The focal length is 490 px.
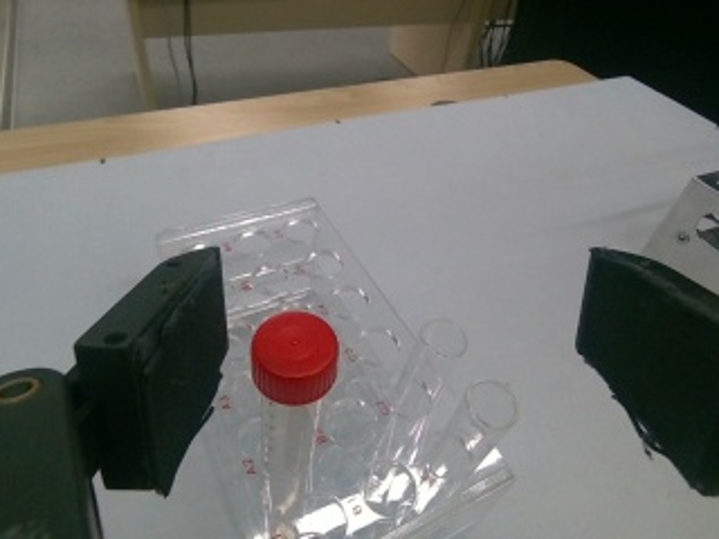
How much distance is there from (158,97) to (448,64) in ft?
3.409

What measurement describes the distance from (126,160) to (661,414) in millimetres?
384

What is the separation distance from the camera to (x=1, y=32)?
2063mm

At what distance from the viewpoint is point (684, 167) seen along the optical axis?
0.454 meters

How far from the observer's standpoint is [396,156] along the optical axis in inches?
16.32

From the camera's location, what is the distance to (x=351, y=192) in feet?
1.222

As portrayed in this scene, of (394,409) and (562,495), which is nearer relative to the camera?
(394,409)

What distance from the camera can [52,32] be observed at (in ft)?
6.955

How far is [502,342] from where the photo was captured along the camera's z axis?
286 mm

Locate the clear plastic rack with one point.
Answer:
[297, 263]

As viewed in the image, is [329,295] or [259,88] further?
[259,88]

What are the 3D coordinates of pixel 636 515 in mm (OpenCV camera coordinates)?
(127, 112, 223)

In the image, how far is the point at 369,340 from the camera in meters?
0.193

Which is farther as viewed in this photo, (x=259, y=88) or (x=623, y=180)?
(x=259, y=88)

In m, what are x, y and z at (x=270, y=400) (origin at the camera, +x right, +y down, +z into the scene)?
(-0.021, 0.031, 0.116)

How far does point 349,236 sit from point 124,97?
1.776 metres

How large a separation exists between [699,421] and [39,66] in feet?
7.804

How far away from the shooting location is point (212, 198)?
1.142 ft
